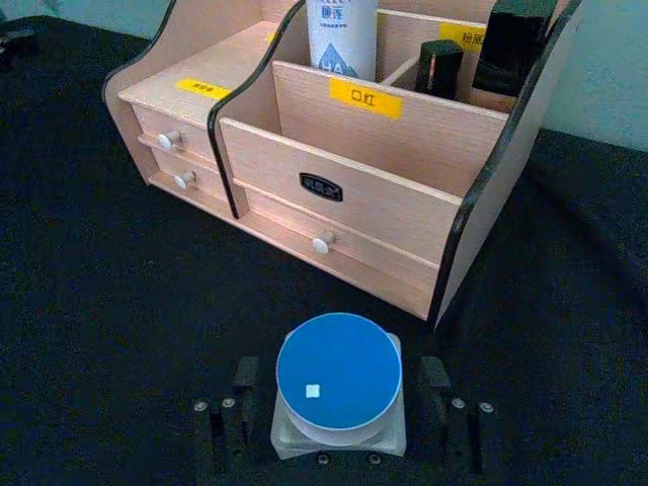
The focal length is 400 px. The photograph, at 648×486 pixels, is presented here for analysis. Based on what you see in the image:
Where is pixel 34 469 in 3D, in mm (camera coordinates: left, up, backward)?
(147, -116, -203)

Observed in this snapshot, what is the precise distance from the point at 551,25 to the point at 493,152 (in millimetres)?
80

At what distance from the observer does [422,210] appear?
0.652 ft

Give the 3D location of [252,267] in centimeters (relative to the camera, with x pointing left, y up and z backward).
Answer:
(4.9, -1.7, -28.4)

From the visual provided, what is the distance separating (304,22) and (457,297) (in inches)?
8.55

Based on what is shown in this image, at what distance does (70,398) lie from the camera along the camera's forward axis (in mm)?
228

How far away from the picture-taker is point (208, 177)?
313mm

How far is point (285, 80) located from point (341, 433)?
8.97 inches

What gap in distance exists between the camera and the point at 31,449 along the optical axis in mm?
211

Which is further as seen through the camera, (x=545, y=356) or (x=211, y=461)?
(x=545, y=356)

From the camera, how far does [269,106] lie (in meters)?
0.286

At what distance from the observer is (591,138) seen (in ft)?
1.237

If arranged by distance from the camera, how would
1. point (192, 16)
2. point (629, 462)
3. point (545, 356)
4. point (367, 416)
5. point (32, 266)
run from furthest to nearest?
point (192, 16)
point (32, 266)
point (545, 356)
point (629, 462)
point (367, 416)

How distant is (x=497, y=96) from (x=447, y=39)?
0.047 meters

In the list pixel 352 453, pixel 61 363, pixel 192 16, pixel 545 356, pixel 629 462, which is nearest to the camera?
pixel 352 453

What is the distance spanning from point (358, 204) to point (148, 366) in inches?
6.21

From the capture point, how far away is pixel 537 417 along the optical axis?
20.1cm

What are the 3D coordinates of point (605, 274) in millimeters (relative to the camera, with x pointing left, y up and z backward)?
(-183, -20, -255)

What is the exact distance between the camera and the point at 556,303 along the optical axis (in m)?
0.245

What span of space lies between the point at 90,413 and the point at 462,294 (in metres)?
0.230

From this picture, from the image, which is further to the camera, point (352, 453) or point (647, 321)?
point (647, 321)

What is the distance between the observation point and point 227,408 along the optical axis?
0.131 m

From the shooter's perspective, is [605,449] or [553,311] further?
[553,311]
